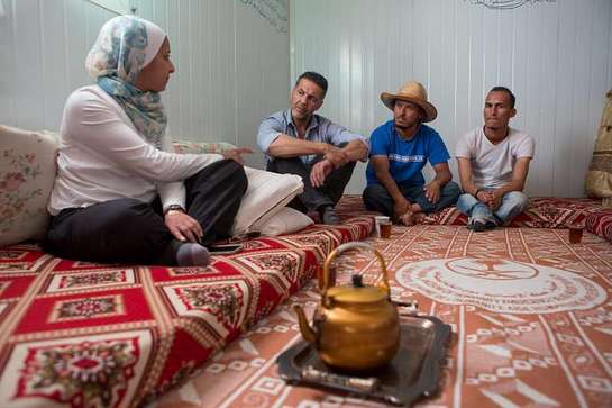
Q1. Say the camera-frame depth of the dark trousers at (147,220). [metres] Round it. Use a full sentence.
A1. The dark trousers at (147,220) lies at roughly 1.79m from the camera.

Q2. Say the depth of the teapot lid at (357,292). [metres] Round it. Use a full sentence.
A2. The teapot lid at (357,292) lies at roughly 1.29m from the camera.

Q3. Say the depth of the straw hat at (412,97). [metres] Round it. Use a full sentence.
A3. The straw hat at (412,97) lies at roughly 3.23m from the camera.

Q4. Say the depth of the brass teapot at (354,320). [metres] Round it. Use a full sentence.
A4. The brass teapot at (354,320) lies at roughly 1.27m from the camera.

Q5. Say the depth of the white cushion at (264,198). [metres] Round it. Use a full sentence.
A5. The white cushion at (264,198) lies at roughly 2.25m from the camera.

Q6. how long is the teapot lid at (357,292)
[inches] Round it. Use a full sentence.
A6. The longest visible dimension of the teapot lid at (357,292) is 5in.

